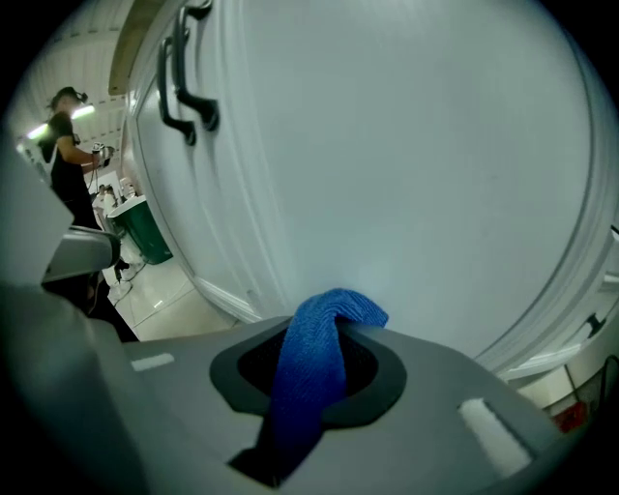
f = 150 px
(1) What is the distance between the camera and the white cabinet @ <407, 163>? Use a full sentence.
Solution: Measured from the camera, the white cabinet @ <407, 163> is 4.8 centimetres away.
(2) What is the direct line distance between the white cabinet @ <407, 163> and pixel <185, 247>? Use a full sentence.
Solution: Measured in 3D, the distance from the white cabinet @ <407, 163> to pixel <185, 247> is 32.5 centimetres.
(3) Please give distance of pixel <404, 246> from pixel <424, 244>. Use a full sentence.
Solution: Pixel <424, 244> lies at a distance from pixel <404, 246> of about 1.0 centimetres.
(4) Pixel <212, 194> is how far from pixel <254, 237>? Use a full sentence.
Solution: Between pixel <254, 237> and pixel <212, 194>, the distance is 5.4 centimetres.
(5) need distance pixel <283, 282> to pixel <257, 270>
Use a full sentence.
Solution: Pixel <283, 282> and pixel <257, 270> are 2.9 centimetres apart.
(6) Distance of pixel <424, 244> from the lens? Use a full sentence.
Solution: From the look of it, pixel <424, 244> is 6.2 centimetres from the camera.
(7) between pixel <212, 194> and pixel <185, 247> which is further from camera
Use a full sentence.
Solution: Of pixel <212, 194> and pixel <185, 247>, the one with the larger depth is pixel <185, 247>.
